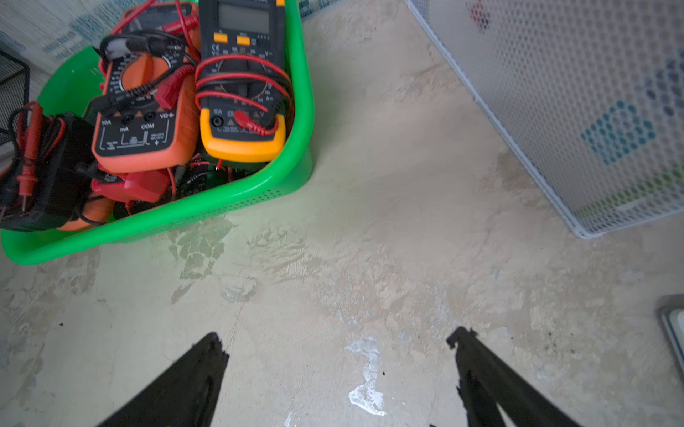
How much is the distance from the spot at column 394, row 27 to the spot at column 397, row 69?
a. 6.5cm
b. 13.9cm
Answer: a
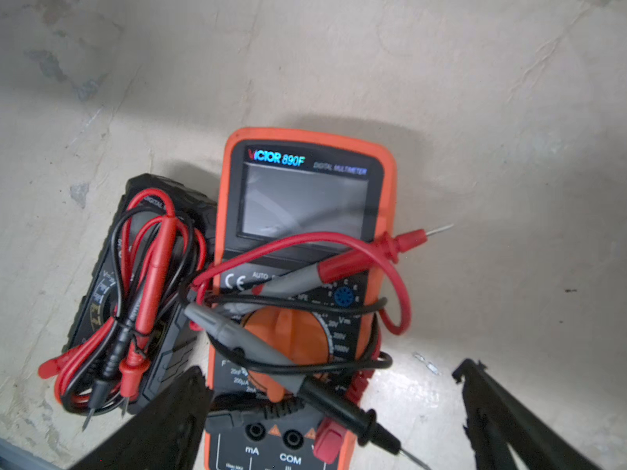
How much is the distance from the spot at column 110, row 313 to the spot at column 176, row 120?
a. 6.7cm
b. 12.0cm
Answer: b
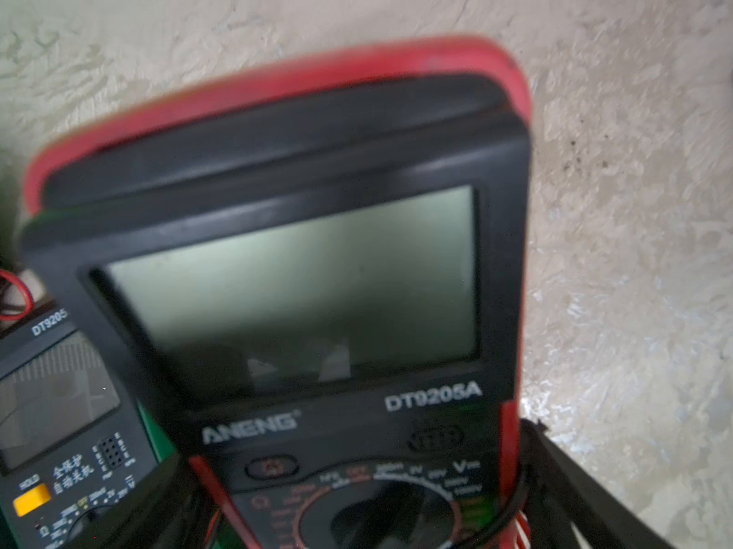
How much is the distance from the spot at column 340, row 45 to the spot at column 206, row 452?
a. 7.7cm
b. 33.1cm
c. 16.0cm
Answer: c
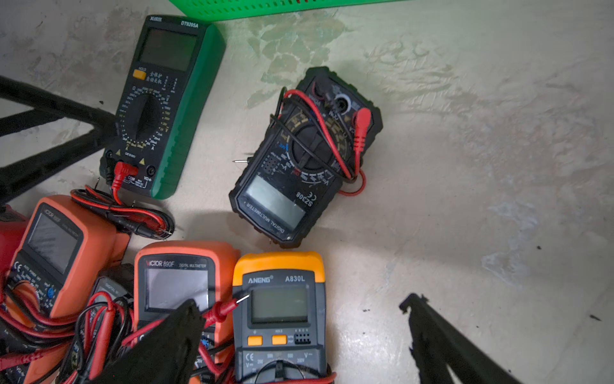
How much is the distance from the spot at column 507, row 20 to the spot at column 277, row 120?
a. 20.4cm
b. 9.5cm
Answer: a
